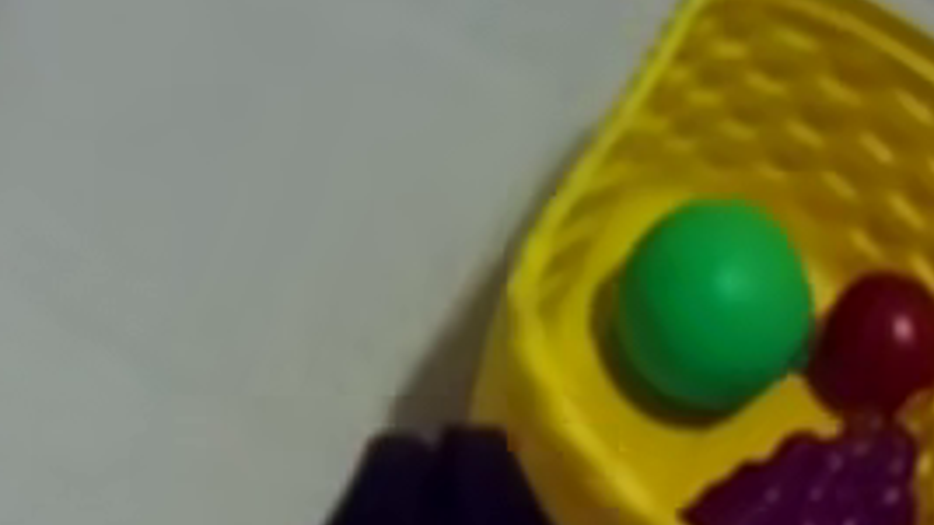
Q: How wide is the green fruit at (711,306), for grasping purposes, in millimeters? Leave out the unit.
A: 63
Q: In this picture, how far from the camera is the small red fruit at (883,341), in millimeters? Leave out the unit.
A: 441
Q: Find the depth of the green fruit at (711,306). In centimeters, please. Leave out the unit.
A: 41.3
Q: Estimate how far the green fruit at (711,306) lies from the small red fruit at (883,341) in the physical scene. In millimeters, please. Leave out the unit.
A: 72
